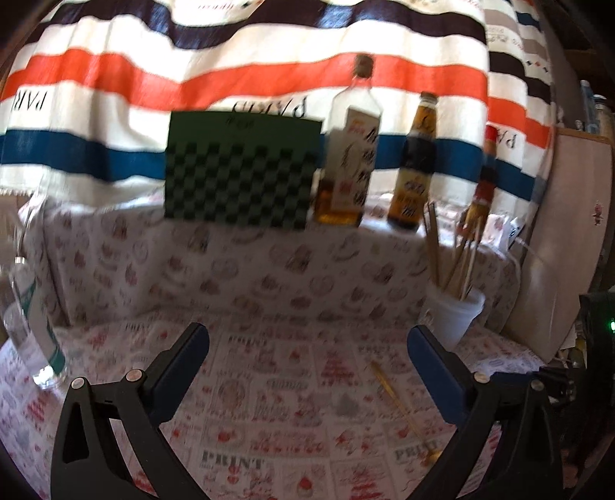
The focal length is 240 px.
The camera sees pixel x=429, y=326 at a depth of 11.6 inches.
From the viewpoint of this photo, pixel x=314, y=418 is 7.6 inches away.
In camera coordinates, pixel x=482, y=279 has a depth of 15.2 inches.
